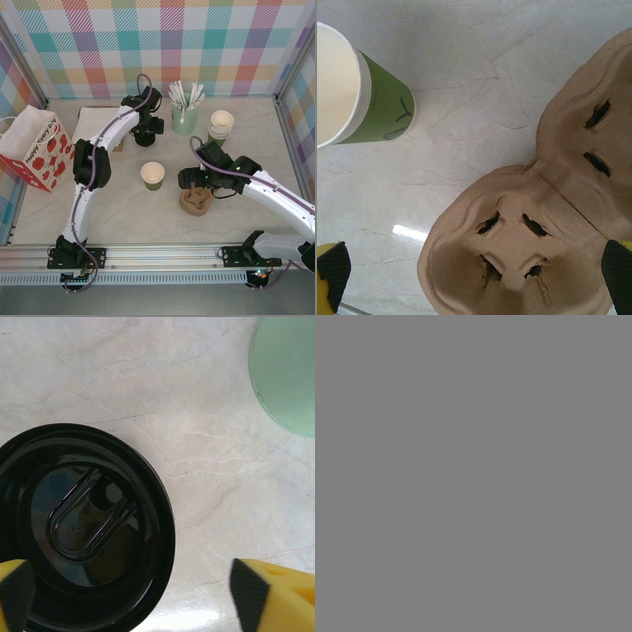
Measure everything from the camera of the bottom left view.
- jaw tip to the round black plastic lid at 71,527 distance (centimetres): 5.7
